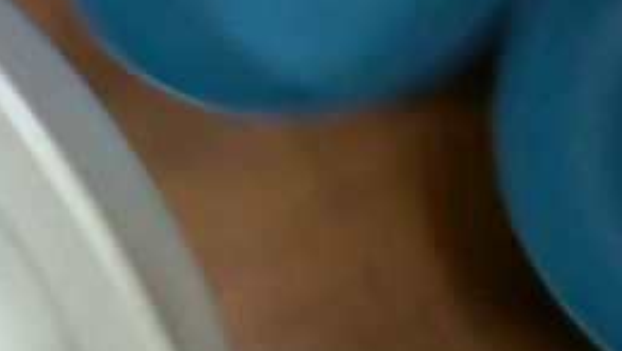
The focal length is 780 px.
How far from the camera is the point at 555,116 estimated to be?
0.287m

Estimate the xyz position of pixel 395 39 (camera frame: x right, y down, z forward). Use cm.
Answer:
(3.4, -5.5, 33.2)

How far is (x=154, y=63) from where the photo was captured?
317mm

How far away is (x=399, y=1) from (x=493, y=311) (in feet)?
0.435

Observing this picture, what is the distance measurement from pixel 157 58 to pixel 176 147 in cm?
4.4

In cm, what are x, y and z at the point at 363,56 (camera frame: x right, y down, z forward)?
(2.1, -4.8, 33.4)

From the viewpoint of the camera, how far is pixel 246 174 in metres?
0.337

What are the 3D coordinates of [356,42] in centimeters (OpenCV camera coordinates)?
(1.8, -5.5, 33.6)

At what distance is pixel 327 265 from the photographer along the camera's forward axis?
1.049ft

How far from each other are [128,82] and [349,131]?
107 millimetres

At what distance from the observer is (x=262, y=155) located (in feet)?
1.107

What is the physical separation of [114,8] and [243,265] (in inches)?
4.65

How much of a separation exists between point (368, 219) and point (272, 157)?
5.0 centimetres

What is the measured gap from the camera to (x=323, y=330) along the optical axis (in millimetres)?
314

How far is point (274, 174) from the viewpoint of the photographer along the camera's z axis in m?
0.334

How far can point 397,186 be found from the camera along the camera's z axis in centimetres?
32.0

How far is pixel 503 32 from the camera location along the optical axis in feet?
1.062
